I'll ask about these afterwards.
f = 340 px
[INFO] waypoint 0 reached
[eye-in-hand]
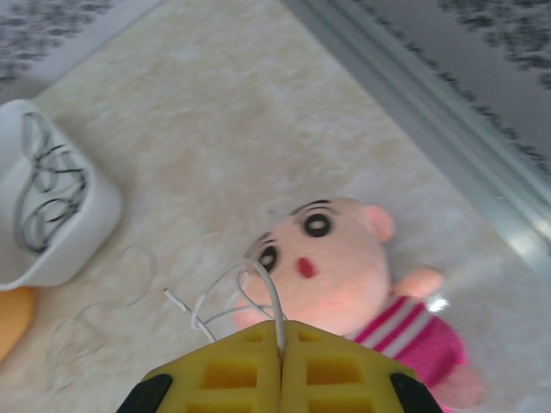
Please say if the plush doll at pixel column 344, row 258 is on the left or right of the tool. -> right
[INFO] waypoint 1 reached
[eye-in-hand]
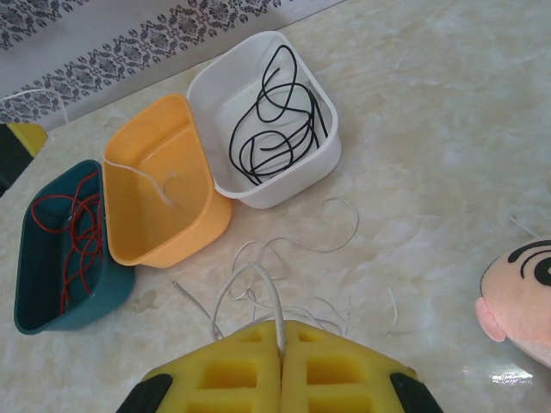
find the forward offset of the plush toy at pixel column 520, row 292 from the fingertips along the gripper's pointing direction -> 10.5 cm
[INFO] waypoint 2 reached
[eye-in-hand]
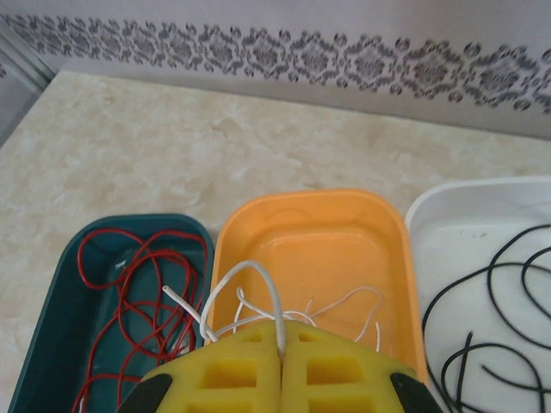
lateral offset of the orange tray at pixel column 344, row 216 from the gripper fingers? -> right 6.6 cm
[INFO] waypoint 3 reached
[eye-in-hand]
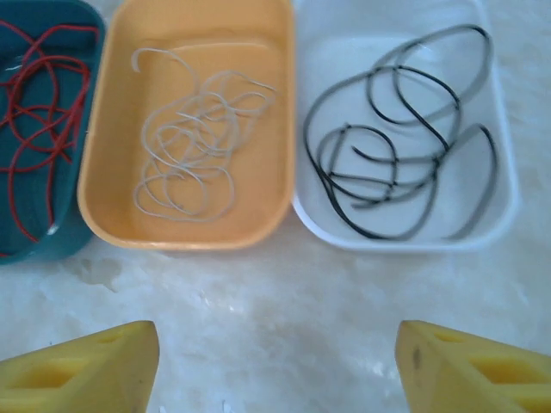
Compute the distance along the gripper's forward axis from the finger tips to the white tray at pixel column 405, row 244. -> 12.8 cm
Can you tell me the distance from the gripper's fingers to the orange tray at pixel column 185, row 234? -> 22.4 cm
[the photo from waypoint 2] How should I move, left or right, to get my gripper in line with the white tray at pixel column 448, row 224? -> right
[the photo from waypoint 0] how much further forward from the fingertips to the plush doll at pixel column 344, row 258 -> 12.1 cm
